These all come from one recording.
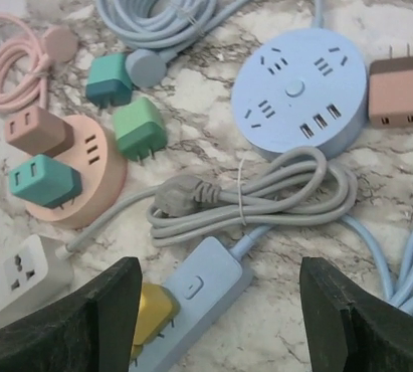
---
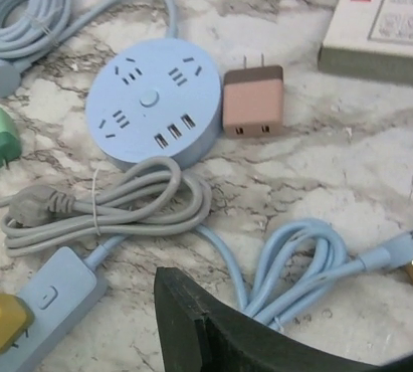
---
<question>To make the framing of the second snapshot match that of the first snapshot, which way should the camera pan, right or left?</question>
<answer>left</answer>
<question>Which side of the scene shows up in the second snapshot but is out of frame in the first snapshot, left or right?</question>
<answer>right</answer>
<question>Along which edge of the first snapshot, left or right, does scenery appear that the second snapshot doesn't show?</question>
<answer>left</answer>
